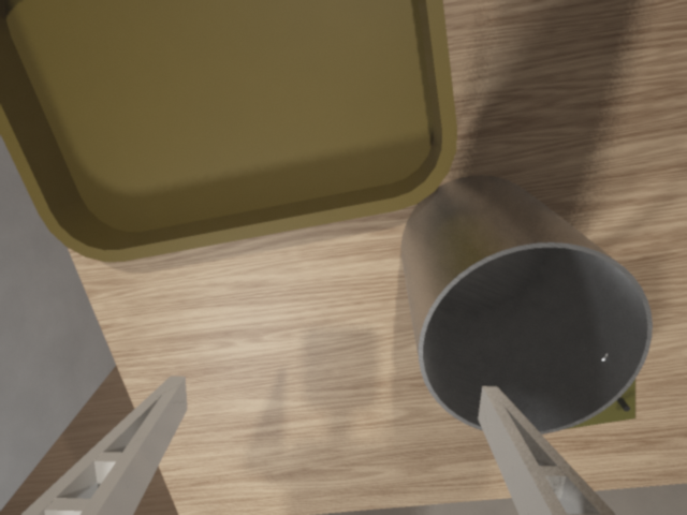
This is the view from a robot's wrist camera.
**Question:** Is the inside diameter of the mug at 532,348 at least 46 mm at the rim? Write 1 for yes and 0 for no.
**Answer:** 1

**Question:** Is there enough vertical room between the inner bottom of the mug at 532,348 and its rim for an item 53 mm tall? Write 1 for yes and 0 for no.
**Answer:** 1

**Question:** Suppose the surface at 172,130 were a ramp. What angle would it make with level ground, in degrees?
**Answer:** 0

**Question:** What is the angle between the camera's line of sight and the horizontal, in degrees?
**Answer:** 67

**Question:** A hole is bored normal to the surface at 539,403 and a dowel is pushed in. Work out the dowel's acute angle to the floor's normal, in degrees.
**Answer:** 90

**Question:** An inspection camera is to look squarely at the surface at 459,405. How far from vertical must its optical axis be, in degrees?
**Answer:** 90

